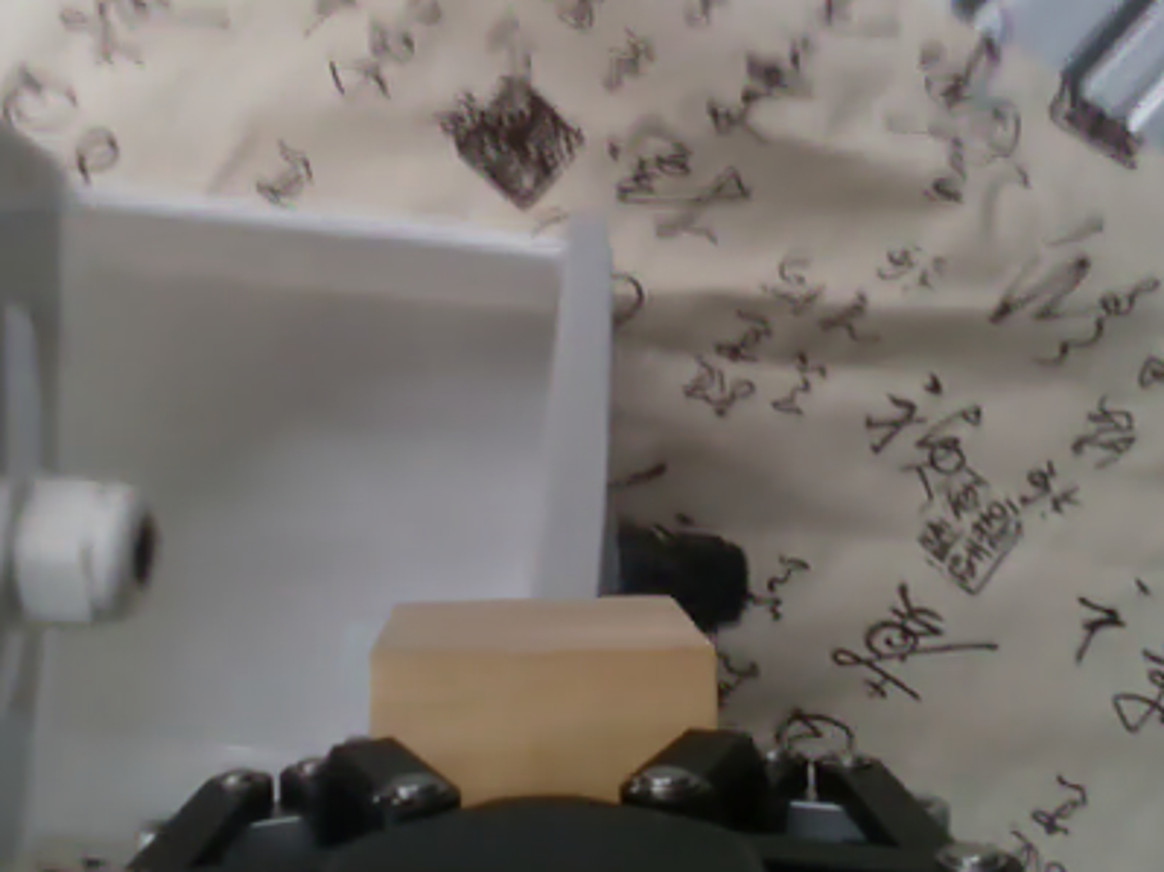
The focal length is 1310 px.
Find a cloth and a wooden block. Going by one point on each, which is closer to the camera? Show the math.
Cloth: at (1075, 453), depth ≈ 41.1 cm
Wooden block: at (538, 692), depth ≈ 14.9 cm
Depths: 14.9 < 41.1
Closer: wooden block
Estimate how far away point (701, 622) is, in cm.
33.0
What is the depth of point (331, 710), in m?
0.395
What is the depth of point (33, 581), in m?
0.234
